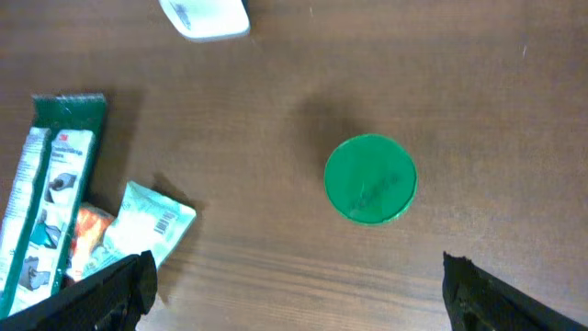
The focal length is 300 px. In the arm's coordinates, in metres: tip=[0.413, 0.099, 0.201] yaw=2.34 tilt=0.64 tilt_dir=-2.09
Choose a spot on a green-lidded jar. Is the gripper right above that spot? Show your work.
Green-lidded jar: pixel (370, 169)
Going straight down, the gripper lands at: (334, 237)
Error right in the image: about 0.032 m
Error up in the image: about 0.052 m
Image right, in the arm's axes = (cos(yaw), sin(yaw)) = (cos(2.34), sin(2.34)) = (-0.696, 0.718)
Image up, in the arm's axes = (-sin(yaw), cos(yaw)) = (-0.718, -0.696)
Move = error right * image right + error up * image up = 0.032 * (-0.696, 0.718) + 0.052 * (-0.718, -0.696) = (-0.060, -0.013) m
New position = tip + move = (0.413, 0.099) + (-0.060, -0.013) = (0.353, 0.086) m
Length of the move = sqrt((-0.060)^2 + (-0.013)^2) = 0.061 m
Lined up (within 0.02 m)? 0.061 >= 0.02, so no
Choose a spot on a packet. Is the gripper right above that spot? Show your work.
Packet: pixel (152, 223)
Going straight down, the gripper lands at: (334, 237)
Error right in the image: about -0.185 m
Error up in the image: about 0.013 m
Image right, in the arm's axes = (cos(yaw), sin(yaw)) = (cos(2.34), sin(2.34)) = (-0.696, 0.718)
Image up, in the arm's axes = (-sin(yaw), cos(yaw)) = (-0.718, -0.696)
Move = error right * image right + error up * image up = -0.185 * (-0.696, 0.718) + 0.013 * (-0.718, -0.696) = (0.119, -0.142) m
New position = tip + move = (0.413, 0.099) + (0.119, -0.142) = (0.532, -0.043) m
Length of the move = sqrt(0.119^2 + (-0.142)^2) = 0.185 m
Lined up (within 0.02 m)? 0.185 >= 0.02, so no
